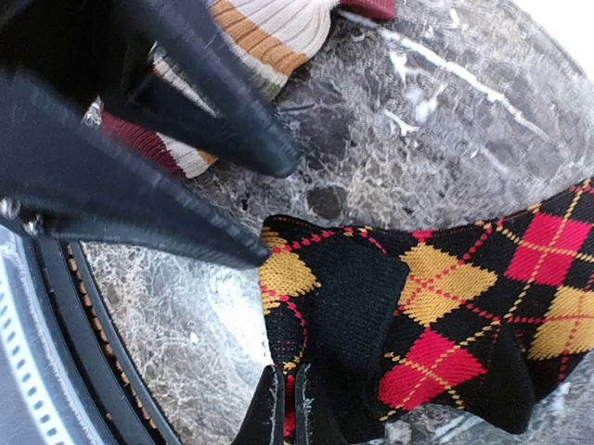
distance from camera to pixel <185, 108>?
About 9.7 centimetres from the camera.

Relative to pixel <279, 422>, how far back does pixel <523, 330> sit?
4.4 centimetres.

Need depth of pixel <238, 364> from the camera.
It's 13.4 centimetres away.

Which sits in front relative to the camera, pixel <360, 399> or pixel <529, 183>?
Looks like pixel <360, 399>.

